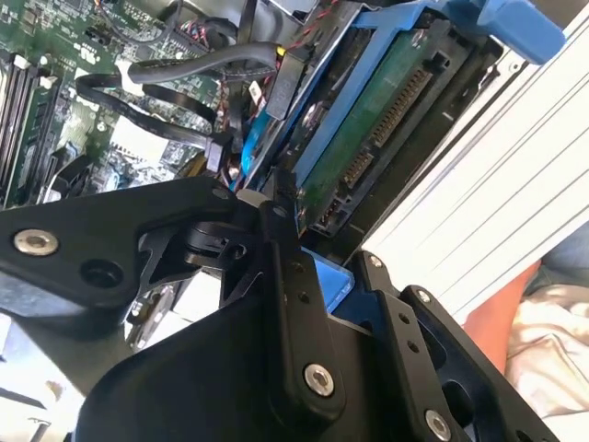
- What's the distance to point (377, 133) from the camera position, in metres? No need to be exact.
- 0.13m
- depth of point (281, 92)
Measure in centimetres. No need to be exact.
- 12cm
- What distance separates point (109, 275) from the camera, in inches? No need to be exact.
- 3in
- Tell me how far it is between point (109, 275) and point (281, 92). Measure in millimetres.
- 82mm
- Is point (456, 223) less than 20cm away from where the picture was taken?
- no
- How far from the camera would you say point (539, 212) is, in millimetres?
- 396mm
